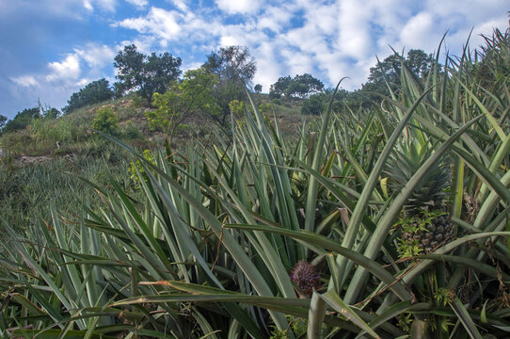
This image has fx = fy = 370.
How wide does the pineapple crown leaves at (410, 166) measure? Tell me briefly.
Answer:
Probably around 7.0 inches.
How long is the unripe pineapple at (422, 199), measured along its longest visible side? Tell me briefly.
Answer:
I'd put the unripe pineapple at (422, 199) at 10.7 inches.
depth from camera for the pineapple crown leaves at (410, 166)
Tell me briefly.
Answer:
35.2 inches, roughly.
